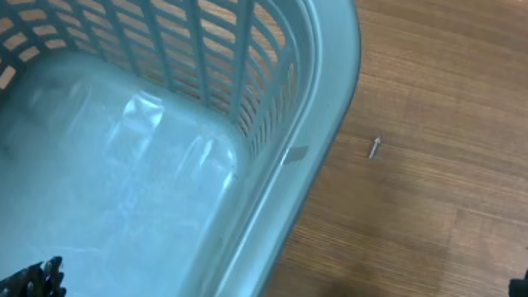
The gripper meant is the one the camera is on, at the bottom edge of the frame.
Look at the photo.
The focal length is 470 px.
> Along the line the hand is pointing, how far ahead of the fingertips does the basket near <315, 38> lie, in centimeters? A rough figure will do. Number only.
12
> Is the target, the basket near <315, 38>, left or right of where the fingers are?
right
